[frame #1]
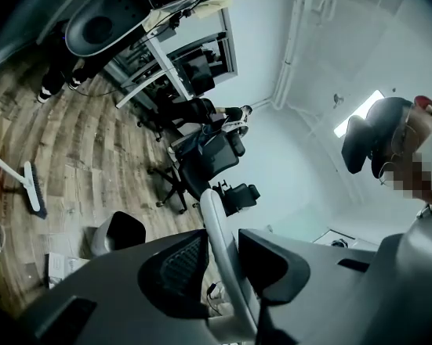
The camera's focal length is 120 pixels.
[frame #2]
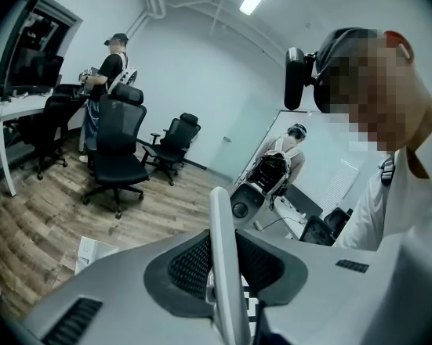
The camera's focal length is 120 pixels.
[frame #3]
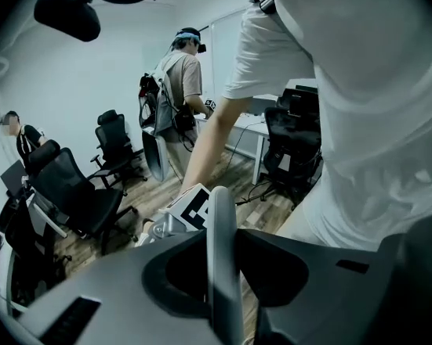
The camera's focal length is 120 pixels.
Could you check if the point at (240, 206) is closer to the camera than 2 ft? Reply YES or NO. NO
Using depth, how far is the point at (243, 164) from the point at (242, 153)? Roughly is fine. about 1 ft
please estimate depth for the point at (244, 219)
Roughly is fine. about 4 ft
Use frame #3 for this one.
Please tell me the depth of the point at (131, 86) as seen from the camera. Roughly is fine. about 6 ft
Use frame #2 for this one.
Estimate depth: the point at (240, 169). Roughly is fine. about 11 ft
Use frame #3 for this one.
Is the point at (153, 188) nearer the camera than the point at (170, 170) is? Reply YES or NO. YES
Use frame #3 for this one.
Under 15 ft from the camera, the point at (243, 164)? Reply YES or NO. YES
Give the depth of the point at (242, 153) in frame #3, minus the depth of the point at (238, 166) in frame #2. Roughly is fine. -3 ft
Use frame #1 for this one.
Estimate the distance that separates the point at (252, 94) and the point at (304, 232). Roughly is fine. about 12 ft
